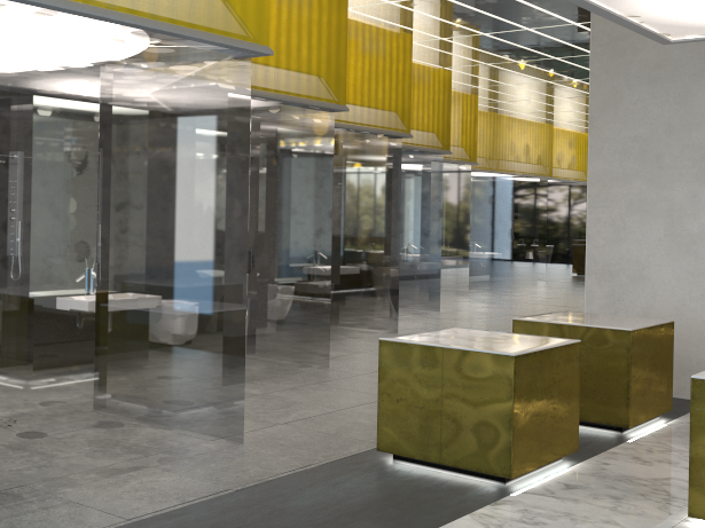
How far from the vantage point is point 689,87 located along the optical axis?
13947 mm

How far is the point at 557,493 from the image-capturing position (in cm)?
888

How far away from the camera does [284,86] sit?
13.6 metres

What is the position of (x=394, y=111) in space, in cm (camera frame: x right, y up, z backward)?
(78, 294, -1932)

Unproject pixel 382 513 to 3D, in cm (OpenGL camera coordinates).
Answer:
(19, -191, -785)

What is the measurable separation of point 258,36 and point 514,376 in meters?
3.91

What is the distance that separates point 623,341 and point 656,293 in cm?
314

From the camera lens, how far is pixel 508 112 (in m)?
34.6

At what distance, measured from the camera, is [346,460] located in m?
9.43

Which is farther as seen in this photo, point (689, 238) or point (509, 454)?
point (689, 238)

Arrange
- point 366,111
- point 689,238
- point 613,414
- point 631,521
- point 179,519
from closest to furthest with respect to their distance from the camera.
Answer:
point 179,519 → point 631,521 → point 613,414 → point 689,238 → point 366,111

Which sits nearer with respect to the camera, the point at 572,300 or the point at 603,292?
the point at 603,292

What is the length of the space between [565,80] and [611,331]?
53.8ft

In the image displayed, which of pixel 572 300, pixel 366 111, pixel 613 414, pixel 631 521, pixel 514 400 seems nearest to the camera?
pixel 631 521

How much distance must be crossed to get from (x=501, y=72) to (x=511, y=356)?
17.4 metres

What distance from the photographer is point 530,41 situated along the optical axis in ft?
68.2

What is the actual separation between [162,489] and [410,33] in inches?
536

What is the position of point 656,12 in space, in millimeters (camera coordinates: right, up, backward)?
(2613, 2238, -9289)

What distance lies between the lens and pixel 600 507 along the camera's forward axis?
8.52 meters

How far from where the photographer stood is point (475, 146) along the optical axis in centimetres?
2970

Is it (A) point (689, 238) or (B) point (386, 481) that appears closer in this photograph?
(B) point (386, 481)

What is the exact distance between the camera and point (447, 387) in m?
9.09

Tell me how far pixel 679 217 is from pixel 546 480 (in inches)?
236
